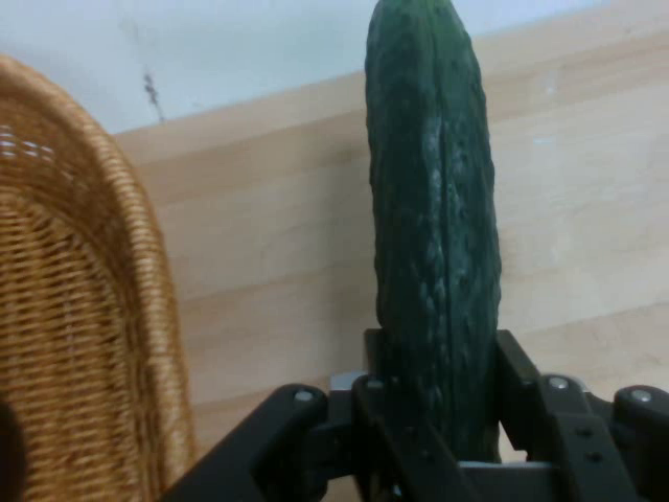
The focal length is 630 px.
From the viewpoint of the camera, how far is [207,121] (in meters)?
0.312

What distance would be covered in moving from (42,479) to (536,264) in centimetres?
23.3

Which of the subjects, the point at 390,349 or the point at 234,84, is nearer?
the point at 390,349

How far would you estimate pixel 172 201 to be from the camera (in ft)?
0.998

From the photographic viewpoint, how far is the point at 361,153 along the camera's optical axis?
0.299 meters

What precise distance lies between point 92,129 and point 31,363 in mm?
122

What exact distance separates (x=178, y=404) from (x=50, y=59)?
0.728ft

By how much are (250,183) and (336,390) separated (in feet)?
0.571

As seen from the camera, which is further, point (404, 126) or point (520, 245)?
point (520, 245)

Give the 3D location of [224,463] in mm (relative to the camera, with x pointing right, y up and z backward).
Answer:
(-19, -36, -108)

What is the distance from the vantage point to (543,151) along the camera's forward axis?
28.9cm

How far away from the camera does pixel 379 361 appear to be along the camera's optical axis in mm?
153

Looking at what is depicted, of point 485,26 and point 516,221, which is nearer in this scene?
point 516,221

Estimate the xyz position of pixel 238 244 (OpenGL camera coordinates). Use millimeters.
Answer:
(-45, 3, -295)

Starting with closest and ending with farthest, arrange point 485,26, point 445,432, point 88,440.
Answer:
1. point 445,432
2. point 88,440
3. point 485,26

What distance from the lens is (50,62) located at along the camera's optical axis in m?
0.335

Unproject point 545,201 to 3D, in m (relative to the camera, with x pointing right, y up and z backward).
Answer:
(0.094, 0.022, -0.283)

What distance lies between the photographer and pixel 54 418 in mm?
280

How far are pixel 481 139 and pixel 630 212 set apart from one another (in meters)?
0.146

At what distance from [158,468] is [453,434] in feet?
0.527

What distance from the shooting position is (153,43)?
0.331 meters

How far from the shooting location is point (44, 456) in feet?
0.909

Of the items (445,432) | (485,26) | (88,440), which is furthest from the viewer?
(485,26)
